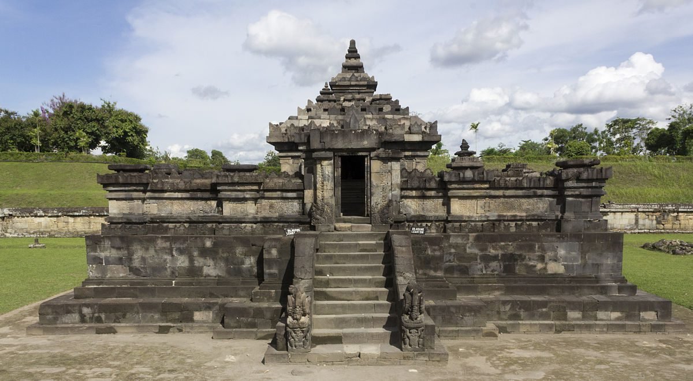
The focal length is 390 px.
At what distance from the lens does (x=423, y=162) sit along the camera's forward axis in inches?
553

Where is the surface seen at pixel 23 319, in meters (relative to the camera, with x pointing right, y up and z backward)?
(-7.90, -3.15, -9.44)

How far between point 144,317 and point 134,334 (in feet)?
1.28

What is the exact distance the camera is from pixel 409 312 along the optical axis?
6961 millimetres

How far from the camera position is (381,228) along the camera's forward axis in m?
9.54

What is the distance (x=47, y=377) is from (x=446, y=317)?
7.35 meters

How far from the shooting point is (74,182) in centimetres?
3638

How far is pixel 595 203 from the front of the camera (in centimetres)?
961

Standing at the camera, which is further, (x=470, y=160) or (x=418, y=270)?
(x=470, y=160)

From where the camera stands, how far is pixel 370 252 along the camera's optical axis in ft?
29.5

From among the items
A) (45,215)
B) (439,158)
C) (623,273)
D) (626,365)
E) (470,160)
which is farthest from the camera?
(439,158)

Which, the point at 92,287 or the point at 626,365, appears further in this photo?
the point at 92,287

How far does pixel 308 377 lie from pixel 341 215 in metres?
5.17

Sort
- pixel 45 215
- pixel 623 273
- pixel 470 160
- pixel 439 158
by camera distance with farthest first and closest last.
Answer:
pixel 439 158 > pixel 45 215 > pixel 470 160 > pixel 623 273

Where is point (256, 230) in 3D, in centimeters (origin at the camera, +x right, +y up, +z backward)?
(-230, -103, -982)

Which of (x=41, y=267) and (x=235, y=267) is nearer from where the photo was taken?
(x=235, y=267)

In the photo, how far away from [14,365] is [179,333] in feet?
9.20

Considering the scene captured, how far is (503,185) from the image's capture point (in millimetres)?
9664

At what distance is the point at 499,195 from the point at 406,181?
2370 mm

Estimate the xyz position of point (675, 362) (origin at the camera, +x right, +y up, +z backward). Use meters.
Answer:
(5.96, -3.10, -6.97)

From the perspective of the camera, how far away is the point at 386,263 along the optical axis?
8.70 meters

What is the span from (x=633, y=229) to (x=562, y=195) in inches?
831

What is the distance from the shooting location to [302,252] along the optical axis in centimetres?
825
